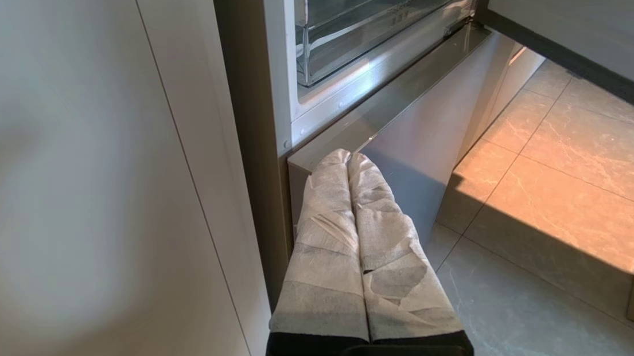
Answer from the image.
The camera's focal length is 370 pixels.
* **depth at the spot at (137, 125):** 11.4 in.
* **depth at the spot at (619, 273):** 48.0 in.
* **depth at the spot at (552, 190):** 57.9 in.
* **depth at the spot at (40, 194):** 10.2 in.
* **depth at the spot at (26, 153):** 9.5 in.
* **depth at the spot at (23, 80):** 8.6 in.
